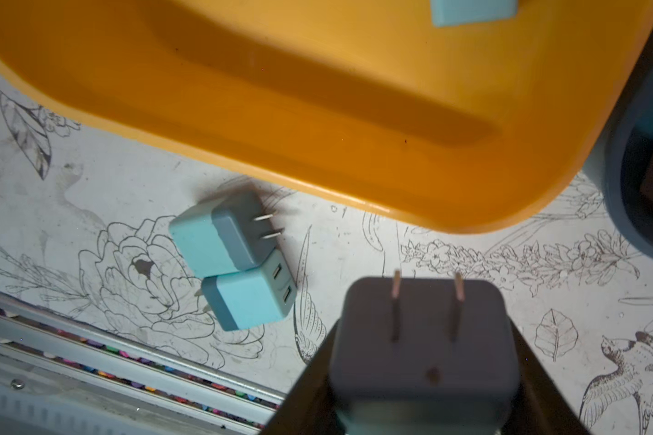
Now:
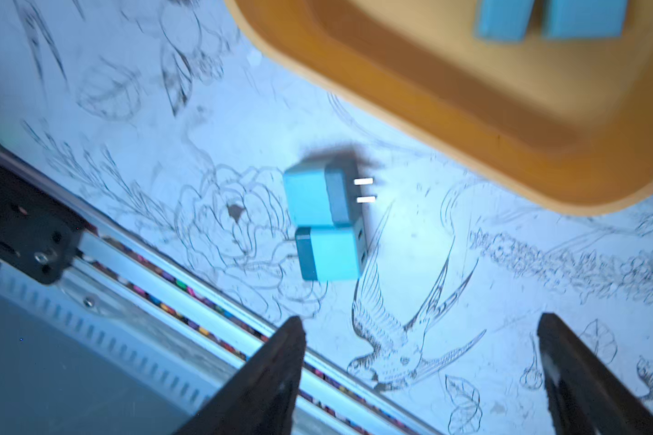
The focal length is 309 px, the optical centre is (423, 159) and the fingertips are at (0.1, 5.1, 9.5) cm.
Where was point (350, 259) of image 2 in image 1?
[268, 301]
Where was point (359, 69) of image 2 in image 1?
[222, 95]
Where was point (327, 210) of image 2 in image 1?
[226, 256]
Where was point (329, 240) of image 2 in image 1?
[240, 286]
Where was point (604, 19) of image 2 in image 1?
out of view
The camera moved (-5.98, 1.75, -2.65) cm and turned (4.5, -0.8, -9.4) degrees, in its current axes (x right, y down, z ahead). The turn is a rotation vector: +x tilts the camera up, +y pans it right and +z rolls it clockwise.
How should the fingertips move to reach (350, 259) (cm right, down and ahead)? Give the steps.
Match in image 1: (268, 301)
Lens distortion: small
Without the rotation = (268, 301) rotated by (-4.5, 0.8, 9.4) degrees = (244, 302)
Shift in x = 244 − 350 = -106 px
Pixels from centre = 244 − 423 = -179 px
Depth = (focal length × move right − pixels from centre × move ahead) ÷ shift = (309 × (-5.98) − (-179) × (-2.65)) ÷ (-106) = (-1847.82 − 474.35) ÷ (-106) = -2322.17 ÷ (-106) = 21.9 cm
Right of the camera ≈ -5.2 cm
Down from the camera ≈ 6.6 cm
Offset = (right, down, depth) − fingertips = (-5.2, 6.6, 21.9) − (0.1, 5.1, 9.5) = (-5.3, 1.5, 12.4) cm
Is that point where the fingertips would close? no
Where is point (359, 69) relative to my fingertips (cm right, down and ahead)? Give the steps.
Match in image 1: (222, 95)
Lens distortion: small
Without the rotation = (222, 95) rotated by (-4.5, 0.8, 9.4) degrees = (242, 90)
Shift in x = 242 − 359 = -117 px
Pixels from centre = 242 − 423 = -181 px
Depth = (focal length × move right − pixels from centre × move ahead) ÷ shift = (309 × (-5.98) − (-181) × (-2.65)) ÷ (-117) = (-1847.82 − 479.65) ÷ (-117) = -2327.47 ÷ (-117) = 19.9 cm
Right of the camera ≈ -4.1 cm
Down from the camera ≈ -5.4 cm
Offset = (right, down, depth) − fingertips = (-4.1, -5.4, 19.9) − (0.1, 5.1, 9.5) = (-4.2, -10.5, 10.4) cm
Is that point where the fingertips would close? no
